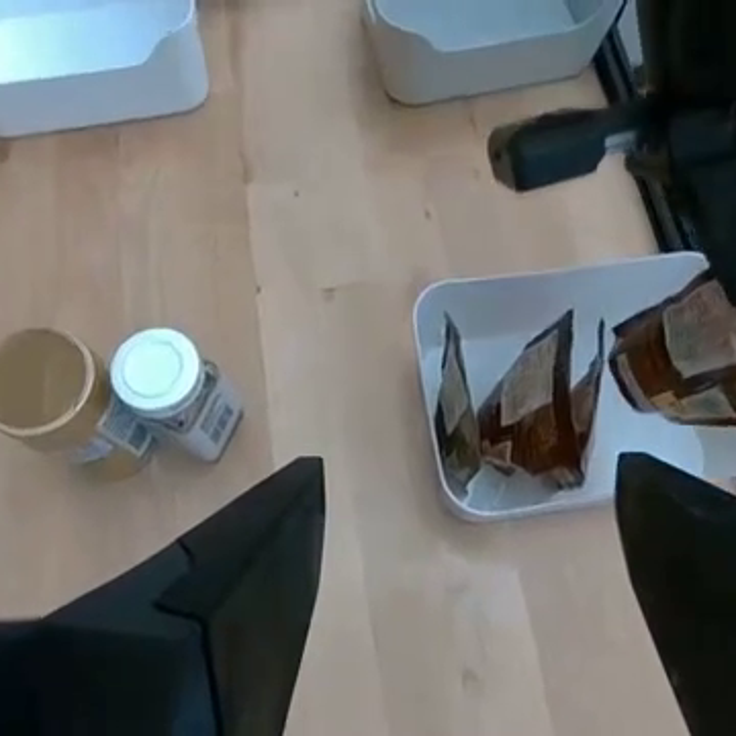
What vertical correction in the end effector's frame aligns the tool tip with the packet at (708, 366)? 0.046 meters down
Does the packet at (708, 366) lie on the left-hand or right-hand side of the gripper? Right
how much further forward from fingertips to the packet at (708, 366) Approx. 0.178 meters
